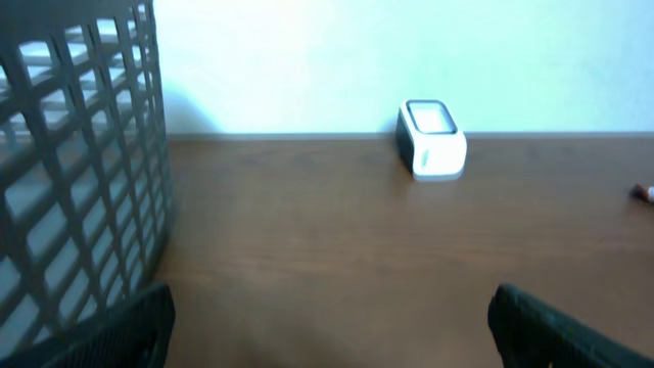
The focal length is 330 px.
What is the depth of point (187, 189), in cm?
47.0
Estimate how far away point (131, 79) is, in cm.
24.9
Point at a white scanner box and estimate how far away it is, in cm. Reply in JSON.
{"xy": [430, 139], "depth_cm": 51.0}
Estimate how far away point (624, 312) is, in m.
0.335
